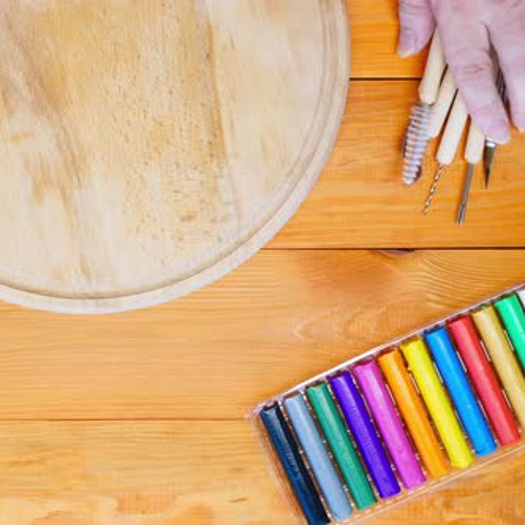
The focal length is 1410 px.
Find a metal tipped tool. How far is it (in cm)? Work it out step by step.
Position in the image: (448, 144)
Edge pixels: (426, 214), (449, 71)
Size in pixels = √((449 − 426)² + (214 − 71)²) = 145 px
Physical size ≈ 8.2 cm
Distance from the camera = focal length × physical size ÷ size in pixels = 1410 × 8.2 ÷ 145 = 79.7 cm
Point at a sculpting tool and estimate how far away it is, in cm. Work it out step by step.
Position in the image: (423, 113)
Edge pixels: (407, 184), (437, 33)
Size in pixels = √((437 − 407)² + (184 − 33)²) = 154 px
Physical size ≈ 8.7 cm
Distance from the camera = focal length × physical size ÷ size in pixels = 1410 × 8.7 ÷ 154 = 79.7 cm
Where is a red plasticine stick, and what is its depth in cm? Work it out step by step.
Position in the image: (484, 380)
Edge pixels: (457, 320), (511, 441)
Size in pixels = √((511 − 457)² + (441 − 320)²) = 133 px
Physical size ≈ 7.6 cm
Distance from the camera = focal length × physical size ÷ size in pixels = 1410 × 7.6 ÷ 133 = 80.6 cm
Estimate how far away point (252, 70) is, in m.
0.771
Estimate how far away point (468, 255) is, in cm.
82.1
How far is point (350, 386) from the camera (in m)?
0.812
